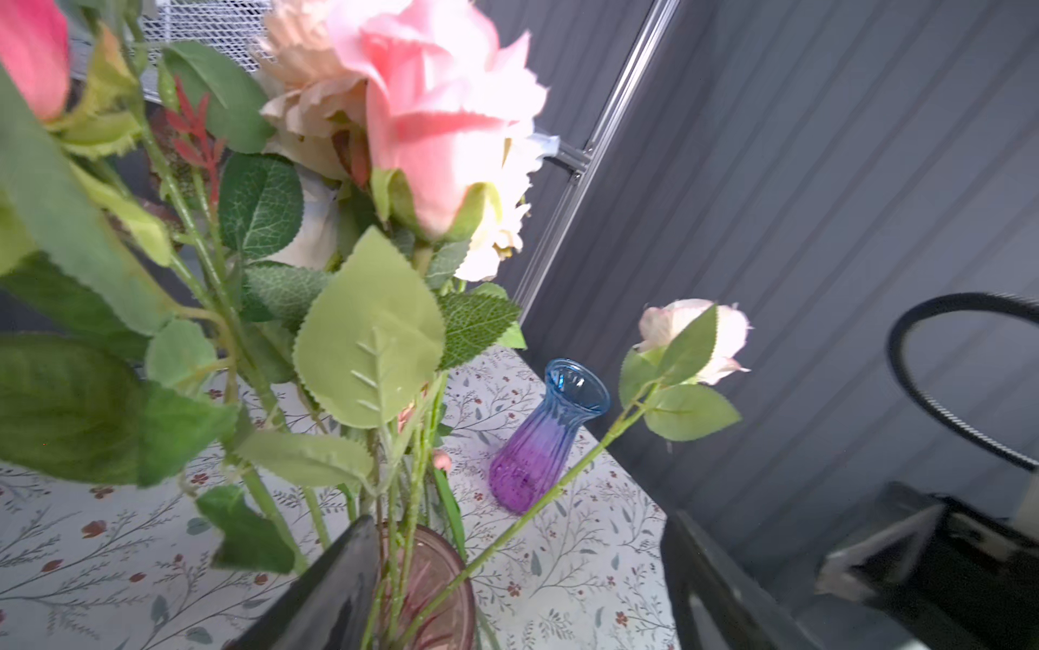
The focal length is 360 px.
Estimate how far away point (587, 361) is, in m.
0.884
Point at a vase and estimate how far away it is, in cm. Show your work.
Position in the image: (528, 463)
Endpoints: (497, 500), (589, 370)
Apparent size = √((589 - 497)² + (500 - 370)²) = 159 px
Physical size ≈ 23.4 cm
Distance from the camera = focal length · physical size / apparent size = 360 · 23.4 / 159 = 53.0 cm
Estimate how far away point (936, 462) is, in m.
0.516
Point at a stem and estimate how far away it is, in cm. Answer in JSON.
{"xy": [636, 404], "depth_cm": 24.6}
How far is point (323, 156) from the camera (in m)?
0.153
